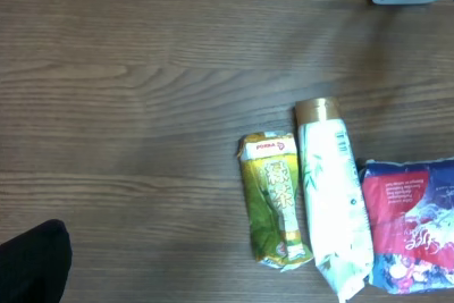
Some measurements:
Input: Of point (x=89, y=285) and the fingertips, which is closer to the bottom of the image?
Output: Point (x=89, y=285)
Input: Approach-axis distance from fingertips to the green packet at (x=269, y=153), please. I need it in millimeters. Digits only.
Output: 244
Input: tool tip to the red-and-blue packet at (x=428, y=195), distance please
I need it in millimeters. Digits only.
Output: 319
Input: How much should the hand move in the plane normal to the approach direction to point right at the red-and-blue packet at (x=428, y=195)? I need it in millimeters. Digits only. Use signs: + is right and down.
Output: (169, 161)
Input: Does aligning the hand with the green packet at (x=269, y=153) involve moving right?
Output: Yep
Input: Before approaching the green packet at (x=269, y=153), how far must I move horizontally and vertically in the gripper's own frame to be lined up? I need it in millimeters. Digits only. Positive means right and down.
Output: (13, 130)
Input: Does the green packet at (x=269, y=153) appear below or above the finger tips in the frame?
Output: Above
